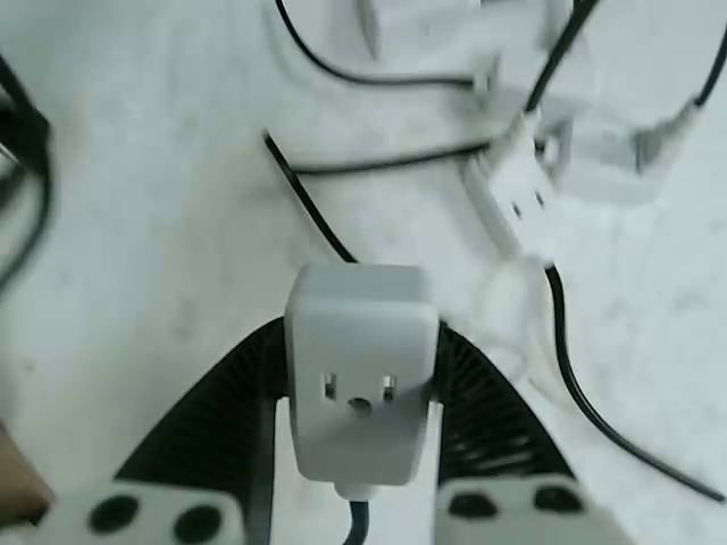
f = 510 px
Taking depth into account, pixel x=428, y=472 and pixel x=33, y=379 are 18cm apart.
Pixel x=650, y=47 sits 27cm from the camera.
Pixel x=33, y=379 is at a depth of 23cm.
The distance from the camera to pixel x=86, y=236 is 24cm.
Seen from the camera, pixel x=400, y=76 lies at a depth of 26cm.
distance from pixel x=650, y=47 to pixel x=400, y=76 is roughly 13cm
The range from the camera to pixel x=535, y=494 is 8cm.
